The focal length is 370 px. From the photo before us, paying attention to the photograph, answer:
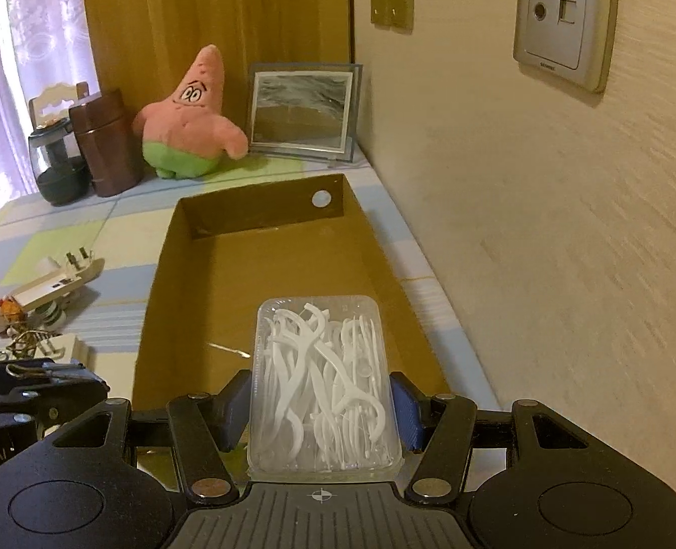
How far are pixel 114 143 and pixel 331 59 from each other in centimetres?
44.2

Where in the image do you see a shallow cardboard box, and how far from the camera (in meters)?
[161, 293], 0.331 meters

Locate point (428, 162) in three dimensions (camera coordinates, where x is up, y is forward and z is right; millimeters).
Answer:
(129, 410, 104)

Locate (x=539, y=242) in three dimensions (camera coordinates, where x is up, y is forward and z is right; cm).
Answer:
(2.3, 23.1, 13.9)

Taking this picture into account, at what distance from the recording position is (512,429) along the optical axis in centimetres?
8.0

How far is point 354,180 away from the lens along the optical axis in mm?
606

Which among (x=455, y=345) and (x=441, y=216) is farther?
(x=441, y=216)

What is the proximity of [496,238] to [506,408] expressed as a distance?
0.143m

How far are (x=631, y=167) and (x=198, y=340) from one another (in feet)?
1.224

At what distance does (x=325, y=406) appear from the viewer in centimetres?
12.2

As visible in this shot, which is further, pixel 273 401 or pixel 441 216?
pixel 441 216

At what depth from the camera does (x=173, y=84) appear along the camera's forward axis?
614 mm

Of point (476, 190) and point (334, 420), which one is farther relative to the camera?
point (476, 190)

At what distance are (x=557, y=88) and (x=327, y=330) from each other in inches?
7.76

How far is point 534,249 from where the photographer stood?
9.37 inches

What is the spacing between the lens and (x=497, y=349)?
0.301 meters

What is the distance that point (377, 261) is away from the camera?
36.8 centimetres

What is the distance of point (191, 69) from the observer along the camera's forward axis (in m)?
0.571
